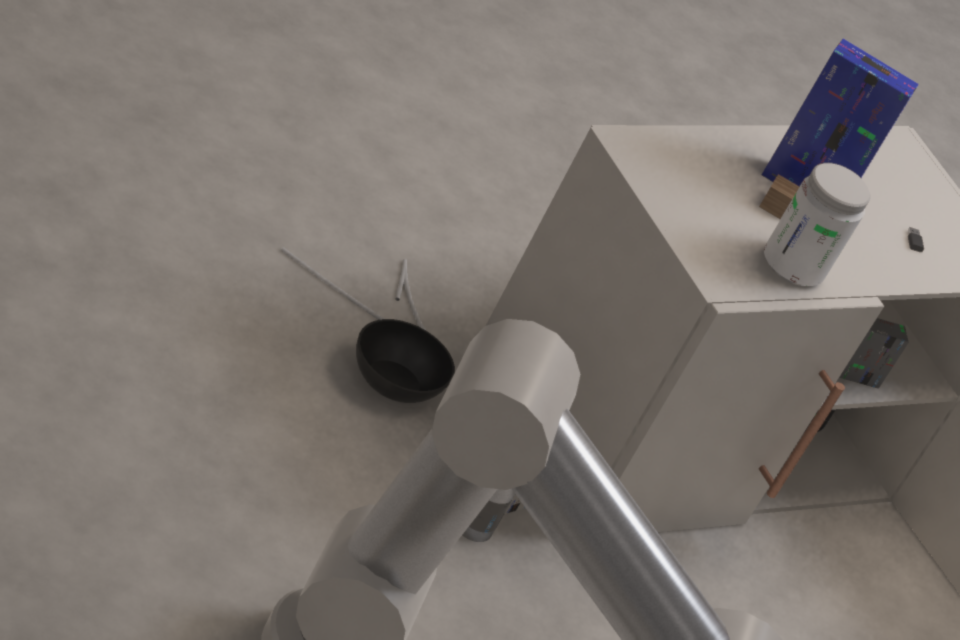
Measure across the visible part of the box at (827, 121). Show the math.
Real size ~ 9.2 cm
Edges: (801, 106), (876, 151)
Apparent size = sqrt((876 - 801)**2 + (151 - 106)**2) = 87 px
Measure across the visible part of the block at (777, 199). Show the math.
Real size ~ 3.8 cm
Edges: (770, 212), (788, 181)
Apparent size = sqrt((788 - 770)**2 + (212 - 181)**2) = 36 px
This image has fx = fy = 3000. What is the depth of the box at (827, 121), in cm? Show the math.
Distance = focal length * real size / apparent size = 3000 * 9.2 / 87 = 317.2 cm
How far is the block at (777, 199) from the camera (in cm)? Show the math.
Distance = focal length * real size / apparent size = 3000 * 3.8 / 36 = 316.7 cm
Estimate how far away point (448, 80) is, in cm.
371.7
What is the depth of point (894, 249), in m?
3.183
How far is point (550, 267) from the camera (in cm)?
319.7
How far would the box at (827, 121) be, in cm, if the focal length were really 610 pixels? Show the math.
Distance = focal length * real size / apparent size = 610 * 9.2 / 87 = 64.5 cm
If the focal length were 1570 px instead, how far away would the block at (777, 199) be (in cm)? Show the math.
Distance = focal length * real size / apparent size = 1570 * 3.8 / 36 = 165.7 cm
